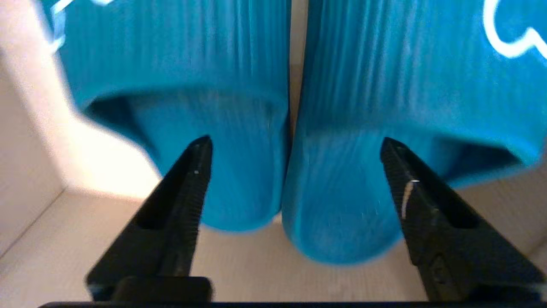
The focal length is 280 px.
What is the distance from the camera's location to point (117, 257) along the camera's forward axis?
62 millimetres

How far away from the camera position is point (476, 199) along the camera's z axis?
8.75 inches

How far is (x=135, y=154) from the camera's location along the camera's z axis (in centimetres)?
22.2

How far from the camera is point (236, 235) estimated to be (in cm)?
23.2
